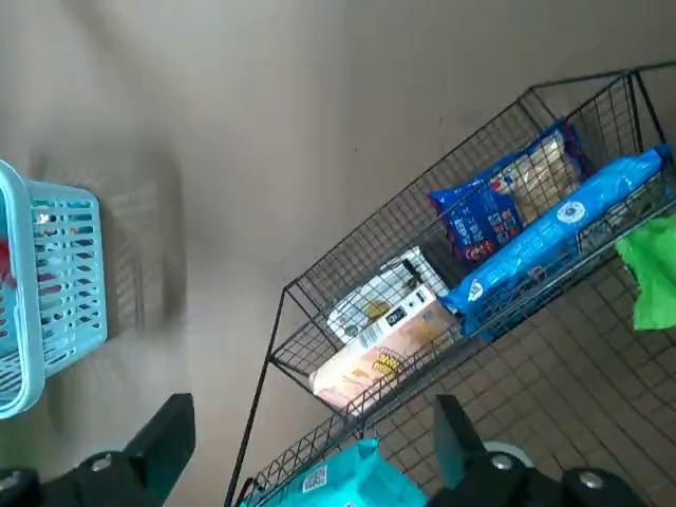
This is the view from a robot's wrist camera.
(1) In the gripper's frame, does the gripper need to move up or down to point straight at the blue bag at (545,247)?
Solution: up
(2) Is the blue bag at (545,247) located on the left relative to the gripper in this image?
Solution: no
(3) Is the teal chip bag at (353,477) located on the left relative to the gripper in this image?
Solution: no
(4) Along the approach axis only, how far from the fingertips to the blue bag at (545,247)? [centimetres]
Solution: 21.1 centimetres
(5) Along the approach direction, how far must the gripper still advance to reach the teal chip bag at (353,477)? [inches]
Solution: 2.4 inches
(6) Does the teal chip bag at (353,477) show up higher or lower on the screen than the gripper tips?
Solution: lower
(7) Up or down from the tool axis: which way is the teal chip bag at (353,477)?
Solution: down
